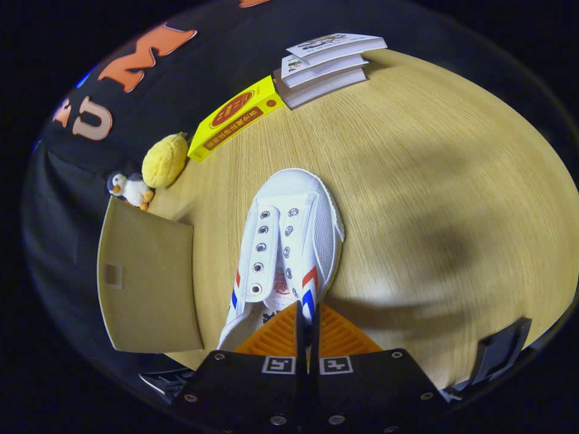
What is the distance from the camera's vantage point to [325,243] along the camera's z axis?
150 millimetres

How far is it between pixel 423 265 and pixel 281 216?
13.0cm

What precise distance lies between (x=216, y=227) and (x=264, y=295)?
0.640 ft

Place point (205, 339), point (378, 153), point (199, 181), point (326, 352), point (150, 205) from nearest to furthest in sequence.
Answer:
point (326, 352) < point (378, 153) < point (205, 339) < point (199, 181) < point (150, 205)

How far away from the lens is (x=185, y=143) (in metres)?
0.513

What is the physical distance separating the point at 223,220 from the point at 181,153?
1.172 ft

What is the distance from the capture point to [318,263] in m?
0.143

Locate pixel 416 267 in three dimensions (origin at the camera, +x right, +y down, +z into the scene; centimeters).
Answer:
(10.0, 4.6, 12.9)

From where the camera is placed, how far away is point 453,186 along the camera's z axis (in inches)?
5.19

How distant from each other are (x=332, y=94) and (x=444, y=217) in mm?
309

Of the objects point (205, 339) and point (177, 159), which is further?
point (177, 159)

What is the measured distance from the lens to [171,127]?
66.8cm

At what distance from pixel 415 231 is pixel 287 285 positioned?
11.8cm

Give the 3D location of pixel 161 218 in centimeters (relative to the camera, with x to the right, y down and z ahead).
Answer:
(-21.7, 0.0, 28.5)

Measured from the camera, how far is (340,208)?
7.51 inches

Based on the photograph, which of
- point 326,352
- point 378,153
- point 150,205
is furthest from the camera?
point 150,205

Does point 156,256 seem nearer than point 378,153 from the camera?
No

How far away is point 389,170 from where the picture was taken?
17.7cm

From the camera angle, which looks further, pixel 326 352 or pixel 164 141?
pixel 164 141

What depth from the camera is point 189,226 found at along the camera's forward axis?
33.2cm

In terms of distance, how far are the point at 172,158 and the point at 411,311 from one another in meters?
0.605

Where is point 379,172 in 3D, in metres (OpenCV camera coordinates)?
(0.090, -0.053, 0.182)

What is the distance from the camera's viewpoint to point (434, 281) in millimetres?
115
